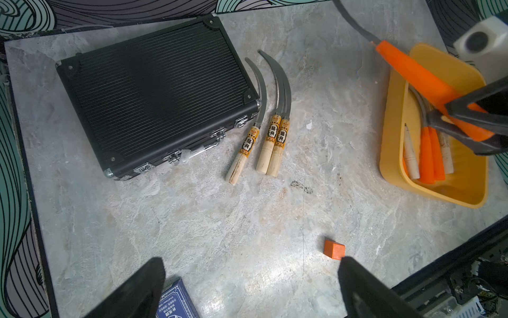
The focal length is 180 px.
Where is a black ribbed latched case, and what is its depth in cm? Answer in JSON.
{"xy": [159, 91], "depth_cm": 31.7}
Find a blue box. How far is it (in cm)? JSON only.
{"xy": [175, 303], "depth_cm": 31.1}
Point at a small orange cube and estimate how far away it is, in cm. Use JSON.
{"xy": [334, 251], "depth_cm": 37.2}
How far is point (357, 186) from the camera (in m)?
0.436
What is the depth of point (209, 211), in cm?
36.2
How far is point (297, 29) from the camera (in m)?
0.470
